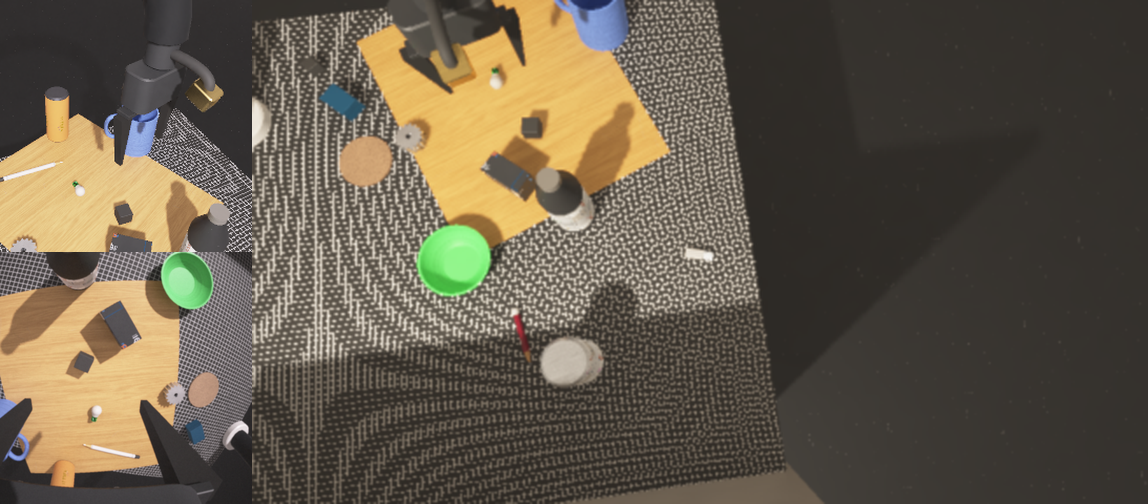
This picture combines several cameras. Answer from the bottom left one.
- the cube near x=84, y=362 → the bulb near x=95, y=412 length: 10.8 cm
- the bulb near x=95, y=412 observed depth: 36.8 cm
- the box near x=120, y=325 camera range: 29.1 cm
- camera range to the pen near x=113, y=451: 42.5 cm
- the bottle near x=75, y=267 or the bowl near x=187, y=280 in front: the bottle
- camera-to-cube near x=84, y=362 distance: 32.4 cm
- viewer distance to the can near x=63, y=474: 37.3 cm
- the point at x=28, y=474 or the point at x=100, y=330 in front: the point at x=100, y=330
